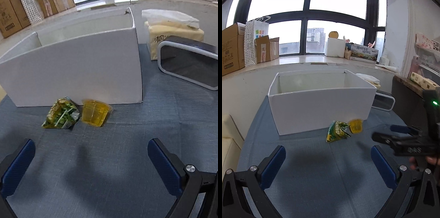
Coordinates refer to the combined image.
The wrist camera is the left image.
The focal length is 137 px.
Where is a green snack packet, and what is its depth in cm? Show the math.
Position in the image: (61, 114)
Opposite edges: (50, 109), (74, 125)
Size in the image = √((74 - 50)² + (125 - 109)²) = 29 px
Actual size ≈ 4.5 cm
Distance = focal length · actual size / size in the image = 137 · 4.5 / 29 = 21.3 cm
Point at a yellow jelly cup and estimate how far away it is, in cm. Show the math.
Position in the image: (94, 112)
Opposite edges: (82, 110), (107, 116)
Size in the image = √((107 - 82)² + (116 - 110)²) = 26 px
Actual size ≈ 3.6 cm
Distance = focal length · actual size / size in the image = 137 · 3.6 / 26 = 19.0 cm
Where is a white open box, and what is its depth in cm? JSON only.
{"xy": [70, 71], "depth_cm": 18.9}
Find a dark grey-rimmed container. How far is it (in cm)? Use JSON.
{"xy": [192, 62], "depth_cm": 17.7}
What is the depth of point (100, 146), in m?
0.174
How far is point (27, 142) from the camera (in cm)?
9.7
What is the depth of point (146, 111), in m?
0.191
